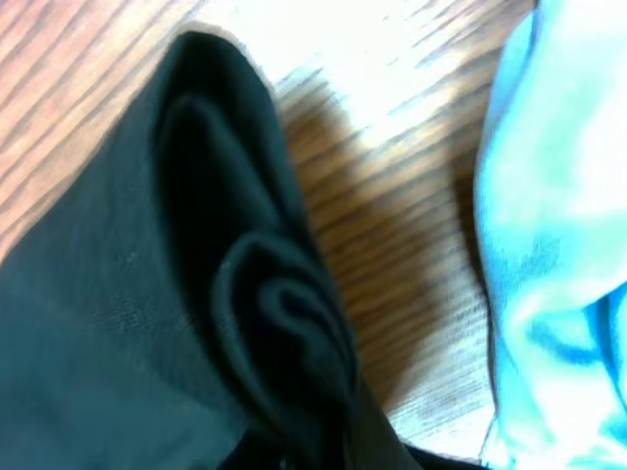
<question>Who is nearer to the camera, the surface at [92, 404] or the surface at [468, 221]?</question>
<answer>surface at [468, 221]</answer>
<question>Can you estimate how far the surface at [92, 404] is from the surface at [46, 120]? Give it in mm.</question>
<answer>141</answer>
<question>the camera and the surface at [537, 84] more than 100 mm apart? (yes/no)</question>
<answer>yes</answer>
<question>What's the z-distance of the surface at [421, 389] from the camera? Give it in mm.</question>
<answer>183</answer>
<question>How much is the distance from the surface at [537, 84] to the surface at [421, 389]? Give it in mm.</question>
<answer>128</answer>
